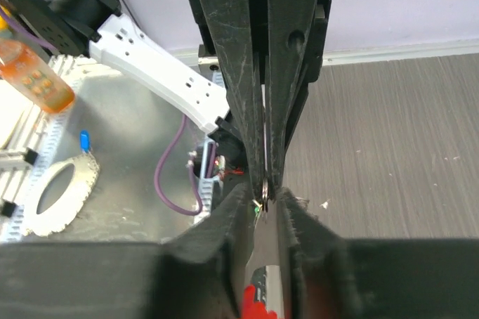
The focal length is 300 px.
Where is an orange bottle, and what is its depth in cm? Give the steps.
Pixel: (23, 68)
Opposite edges: (9, 83), (33, 52)
Size in pixels = √((33 − 9)² + (83 − 52)²) = 39 px
Actual size ≈ 7.6 cm
Depth = focal length × actual size ÷ size in pixels = 300 × 7.6 ÷ 39 = 58.5 cm
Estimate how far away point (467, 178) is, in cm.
50.4
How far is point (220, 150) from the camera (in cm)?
48.6
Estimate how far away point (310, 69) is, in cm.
18.1
